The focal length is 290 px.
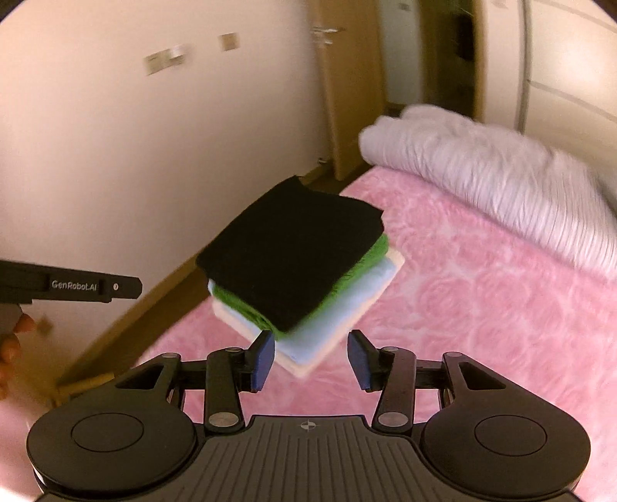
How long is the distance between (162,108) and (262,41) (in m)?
0.66

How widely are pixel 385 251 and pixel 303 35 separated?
1580 mm

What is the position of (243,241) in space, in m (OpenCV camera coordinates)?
(-0.105, -0.044, 0.460)

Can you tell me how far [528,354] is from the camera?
0.42 metres

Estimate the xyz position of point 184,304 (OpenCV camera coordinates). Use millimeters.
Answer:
(-640, 181, 1380)

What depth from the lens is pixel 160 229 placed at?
1.28 metres

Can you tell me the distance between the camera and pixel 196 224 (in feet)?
4.71

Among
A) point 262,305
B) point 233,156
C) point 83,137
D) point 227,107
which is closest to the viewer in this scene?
point 262,305

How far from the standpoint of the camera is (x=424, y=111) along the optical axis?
3.200 feet

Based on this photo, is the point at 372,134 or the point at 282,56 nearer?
the point at 372,134

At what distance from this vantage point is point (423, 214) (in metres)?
0.71

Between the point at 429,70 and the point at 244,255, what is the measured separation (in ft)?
10.79

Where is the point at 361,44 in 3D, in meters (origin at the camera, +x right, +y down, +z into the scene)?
(0.349, -1.485, 1.469)

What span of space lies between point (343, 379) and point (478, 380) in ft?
1.34

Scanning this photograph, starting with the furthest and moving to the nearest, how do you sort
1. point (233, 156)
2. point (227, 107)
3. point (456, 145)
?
point (233, 156), point (227, 107), point (456, 145)

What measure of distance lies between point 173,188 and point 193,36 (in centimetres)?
75.0

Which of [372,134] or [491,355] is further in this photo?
[372,134]

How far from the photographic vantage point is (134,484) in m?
0.03

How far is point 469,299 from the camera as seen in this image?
528 millimetres

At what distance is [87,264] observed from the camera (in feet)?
3.36

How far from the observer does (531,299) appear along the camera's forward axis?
496 millimetres

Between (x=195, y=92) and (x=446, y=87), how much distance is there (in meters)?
3.33

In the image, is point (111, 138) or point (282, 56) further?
point (282, 56)
